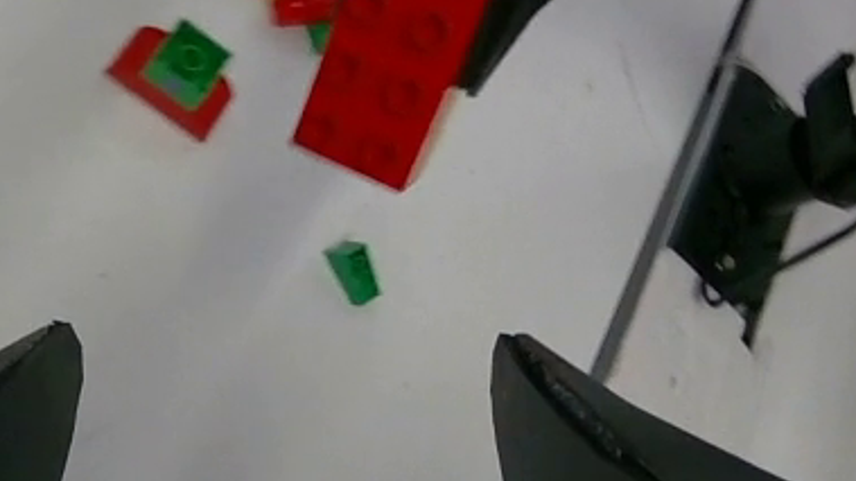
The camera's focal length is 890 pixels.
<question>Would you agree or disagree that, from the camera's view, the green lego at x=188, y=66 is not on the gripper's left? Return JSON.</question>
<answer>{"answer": "disagree"}</answer>
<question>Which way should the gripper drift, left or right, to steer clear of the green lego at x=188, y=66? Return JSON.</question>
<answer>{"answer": "right"}</answer>
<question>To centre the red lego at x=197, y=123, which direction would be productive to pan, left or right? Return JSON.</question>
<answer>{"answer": "left"}</answer>
